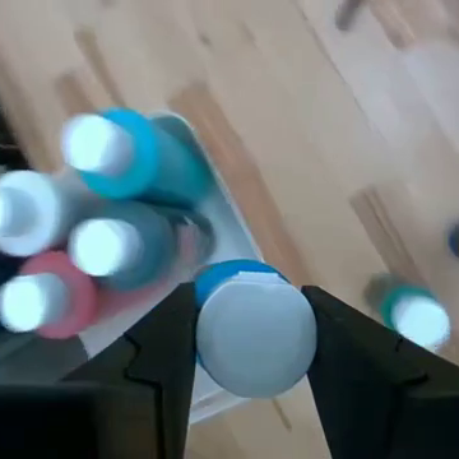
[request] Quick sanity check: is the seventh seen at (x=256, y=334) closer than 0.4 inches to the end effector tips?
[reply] No.
